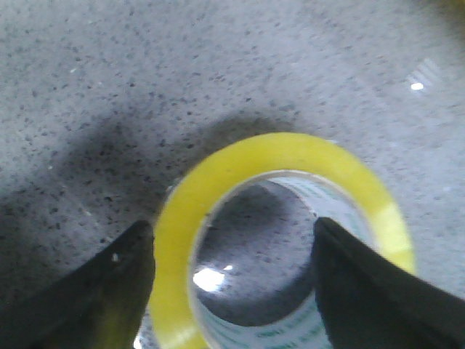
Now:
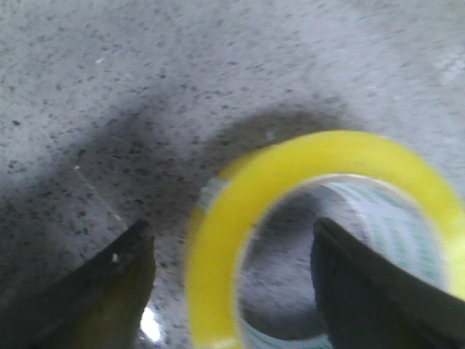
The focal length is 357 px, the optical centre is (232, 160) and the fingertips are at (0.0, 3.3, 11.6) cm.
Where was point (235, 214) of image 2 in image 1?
[192, 204]
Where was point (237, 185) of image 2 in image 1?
[193, 179]
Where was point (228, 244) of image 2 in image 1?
[185, 230]
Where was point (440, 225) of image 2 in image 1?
[372, 215]
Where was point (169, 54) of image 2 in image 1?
[138, 65]
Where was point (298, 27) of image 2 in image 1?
[257, 43]
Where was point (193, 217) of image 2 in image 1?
[157, 212]
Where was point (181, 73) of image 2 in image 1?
[149, 82]
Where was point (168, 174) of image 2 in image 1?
[136, 174]
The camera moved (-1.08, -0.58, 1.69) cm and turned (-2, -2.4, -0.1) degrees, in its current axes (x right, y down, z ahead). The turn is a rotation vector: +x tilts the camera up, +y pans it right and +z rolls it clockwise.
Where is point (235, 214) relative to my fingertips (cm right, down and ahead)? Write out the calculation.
Match in image 1: (192, 204)
Lens distortion: small
Without the rotation = (192, 204) rotated by (2, 2.4, 0.1) degrees = (207, 191)
Parallax in x = 207 − 235 = -28 px
Pixels from centre = 207 − 232 = -25 px
Depth = (focal length × move right − pixels from centre × move ahead) ÷ parallax = (357 × (-1.08) − (-25) × 1.69) ÷ (-28) = (-385.56 − (-42.25)) ÷ (-28) = -343.31 ÷ (-28) = 12.3 cm
Right of the camera = (x − centre x) × depth ÷ focal length = (235 − 232) × 12.3 ÷ 357 = 0.1 cm
Down from the camera = (y − centre y) × depth ÷ focal length = (214 − 160) × 12.3 ÷ 357 = 1.9 cm
Offset = (right, down, depth) − fingertips = (0.1, 1.9, 12.3) − (0.0, 3.3, 11.6) = (0.1, -1.4, 0.7) cm
Would closing now pinch that exact spot? maybe
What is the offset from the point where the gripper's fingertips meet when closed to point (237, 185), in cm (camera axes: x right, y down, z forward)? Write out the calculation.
Match in image 1: (193, 179)
Lens distortion: small
Without the rotation = (193, 179) rotated by (2, 2.4, 0.1) degrees = (208, 166)
Parallax in x = 208 − 237 = -29 px
Pixels from centre = 208 − 232 = -24 px
Depth = (focal length × move right − pixels from centre × move ahead) ÷ parallax = (357 × (-1.08) − (-24) × 1.69) ÷ (-29) = (-385.56 − (-40.56)) ÷ (-29) = -345 ÷ (-29) = 11.9 cm
Right of the camera = (x − centre x) × depth ÷ focal length = (237 − 232) × 11.9 ÷ 357 = 0.2 cm
Down from the camera = (y − centre y) × depth ÷ focal length = (185 − 160) × 11.9 ÷ 357 = 0.8 cm
Offset = (right, down, depth) − fingertips = (0.2, 0.8, 11.9) − (0.0, 3.3, 11.6) = (0.2, -2.5, 0.3) cm
Would closing now pinch that exact spot? no
